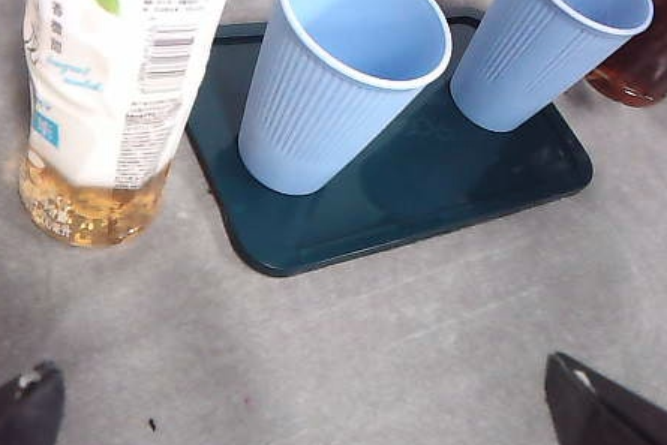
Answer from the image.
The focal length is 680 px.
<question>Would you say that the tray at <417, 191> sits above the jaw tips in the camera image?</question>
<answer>Yes.</answer>
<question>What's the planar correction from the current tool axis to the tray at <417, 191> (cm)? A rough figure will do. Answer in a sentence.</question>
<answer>The sideways and vertical offset from the gripper's axis to the tray at <417, 191> is 7 centimeters to the right and 6 centimeters down.</answer>
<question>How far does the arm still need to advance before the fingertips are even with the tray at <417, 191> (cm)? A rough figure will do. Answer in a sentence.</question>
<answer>The forward distance from the fingertips along the tool axis to the tray at <417, 191> is 30 centimeters.</answer>
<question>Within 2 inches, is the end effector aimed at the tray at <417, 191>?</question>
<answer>no</answer>
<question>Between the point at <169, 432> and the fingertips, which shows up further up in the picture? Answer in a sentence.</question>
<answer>The fingertips are further up in the picture.</answer>
